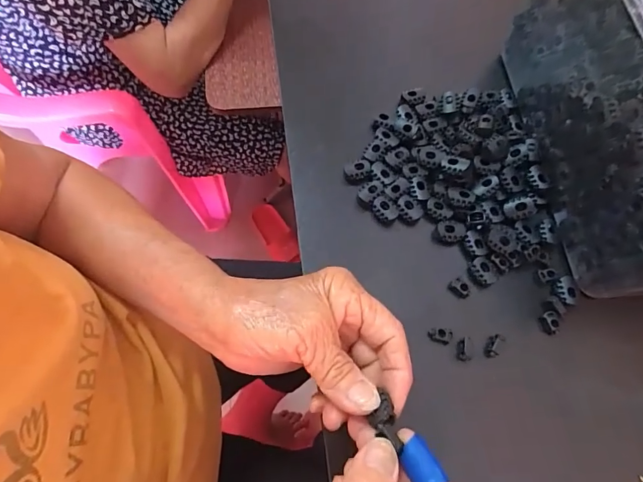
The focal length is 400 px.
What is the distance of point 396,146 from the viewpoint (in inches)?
13.28

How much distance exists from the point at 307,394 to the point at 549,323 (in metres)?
0.661

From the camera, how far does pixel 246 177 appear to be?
113.7cm

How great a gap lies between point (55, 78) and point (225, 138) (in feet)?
1.009

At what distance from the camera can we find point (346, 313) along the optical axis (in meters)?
0.226

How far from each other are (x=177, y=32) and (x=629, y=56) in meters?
0.556

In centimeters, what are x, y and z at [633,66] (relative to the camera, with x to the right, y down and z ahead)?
(23.5, -13.1, 30.1)

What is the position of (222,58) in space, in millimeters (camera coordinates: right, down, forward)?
(-157, -291, 641)

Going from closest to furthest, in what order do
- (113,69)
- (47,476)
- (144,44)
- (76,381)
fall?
1. (47,476)
2. (76,381)
3. (144,44)
4. (113,69)

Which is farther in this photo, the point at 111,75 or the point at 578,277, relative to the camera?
the point at 111,75

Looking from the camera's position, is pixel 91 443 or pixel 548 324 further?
pixel 548 324

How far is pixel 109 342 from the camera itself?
0.262 metres

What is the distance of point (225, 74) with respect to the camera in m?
0.631

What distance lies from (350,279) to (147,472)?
19.2 cm

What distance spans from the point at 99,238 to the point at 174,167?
57.9 centimetres

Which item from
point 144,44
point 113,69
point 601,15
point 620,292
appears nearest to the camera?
point 620,292

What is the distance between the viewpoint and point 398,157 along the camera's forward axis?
33.4 cm

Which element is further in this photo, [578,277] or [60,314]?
[578,277]

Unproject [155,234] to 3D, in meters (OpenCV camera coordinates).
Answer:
(-0.112, -0.005, 0.272)

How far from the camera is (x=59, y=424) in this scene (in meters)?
0.212

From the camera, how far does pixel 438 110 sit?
0.351 m

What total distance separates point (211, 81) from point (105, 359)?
0.489 meters

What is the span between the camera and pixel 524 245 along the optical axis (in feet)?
1.018
